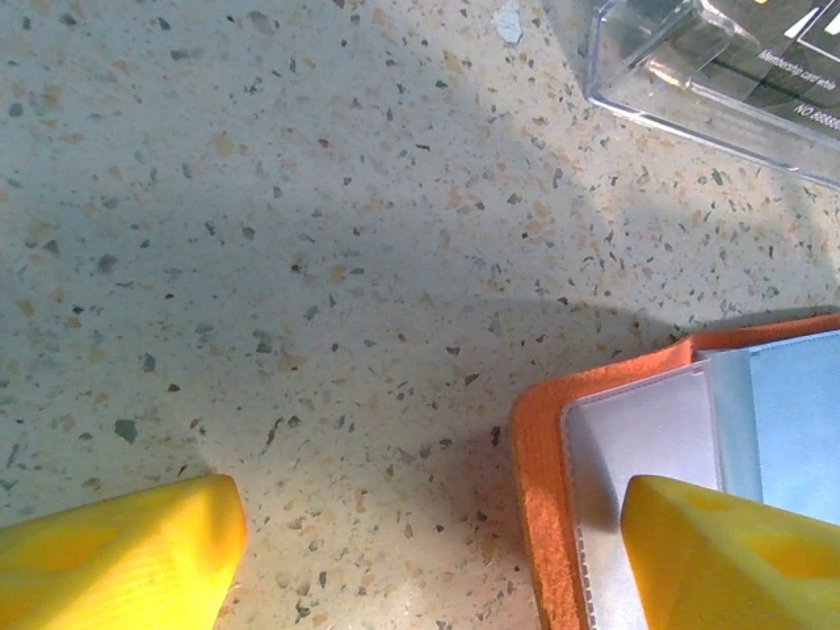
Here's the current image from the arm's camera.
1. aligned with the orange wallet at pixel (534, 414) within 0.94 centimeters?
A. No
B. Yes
A
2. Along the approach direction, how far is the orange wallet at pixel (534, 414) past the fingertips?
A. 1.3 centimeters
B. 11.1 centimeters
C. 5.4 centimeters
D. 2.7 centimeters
A
